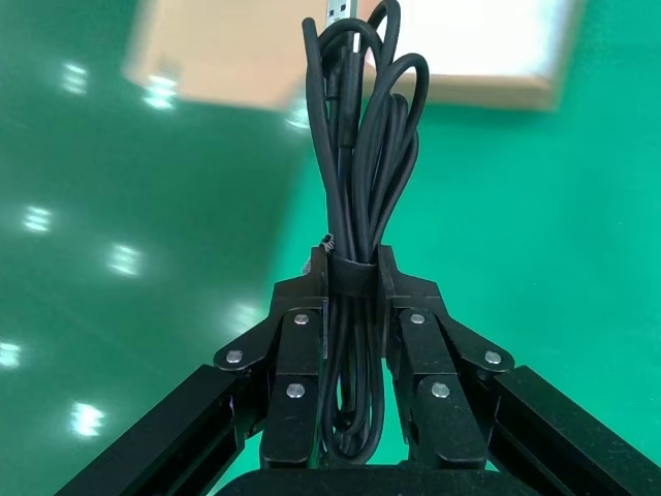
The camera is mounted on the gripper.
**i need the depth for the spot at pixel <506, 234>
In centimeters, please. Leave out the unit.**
35.8

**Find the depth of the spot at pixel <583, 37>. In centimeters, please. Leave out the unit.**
33.4

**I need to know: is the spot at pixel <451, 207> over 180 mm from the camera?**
Yes

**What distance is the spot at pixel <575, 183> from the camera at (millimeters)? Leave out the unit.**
334

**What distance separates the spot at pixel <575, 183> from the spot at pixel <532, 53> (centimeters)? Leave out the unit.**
10.5

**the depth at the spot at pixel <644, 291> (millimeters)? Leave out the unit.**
311

